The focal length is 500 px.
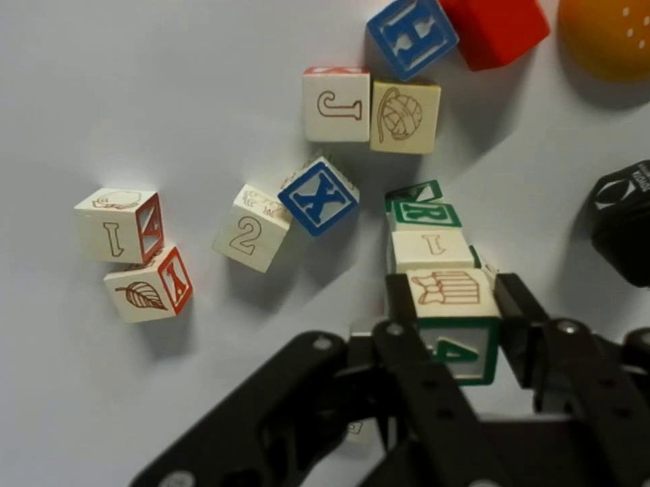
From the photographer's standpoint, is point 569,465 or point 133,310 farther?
point 133,310

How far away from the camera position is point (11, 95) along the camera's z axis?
26.5 centimetres

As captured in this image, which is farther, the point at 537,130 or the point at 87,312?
the point at 87,312

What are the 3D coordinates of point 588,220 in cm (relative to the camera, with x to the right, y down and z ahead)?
(13.9, -1.2, 25.3)

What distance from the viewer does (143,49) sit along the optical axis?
24.9cm

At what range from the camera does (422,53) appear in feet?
0.69

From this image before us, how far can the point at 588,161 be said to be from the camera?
25.4cm

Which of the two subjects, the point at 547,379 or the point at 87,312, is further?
the point at 87,312

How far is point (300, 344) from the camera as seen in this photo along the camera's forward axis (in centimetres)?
12.0

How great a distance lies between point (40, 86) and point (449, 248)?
8.56 inches

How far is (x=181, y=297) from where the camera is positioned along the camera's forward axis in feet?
0.94

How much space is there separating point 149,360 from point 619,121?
31.0 centimetres

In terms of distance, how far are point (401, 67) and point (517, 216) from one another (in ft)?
0.37

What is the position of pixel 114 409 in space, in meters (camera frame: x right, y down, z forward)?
(-0.143, 0.114, 0.352)

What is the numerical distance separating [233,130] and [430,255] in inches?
5.10

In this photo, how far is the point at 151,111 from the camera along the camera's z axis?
261 millimetres

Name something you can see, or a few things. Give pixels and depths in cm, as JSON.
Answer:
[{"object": "pale-wood cube", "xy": [453, 307], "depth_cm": 15.8}]

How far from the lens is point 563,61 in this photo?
234 millimetres
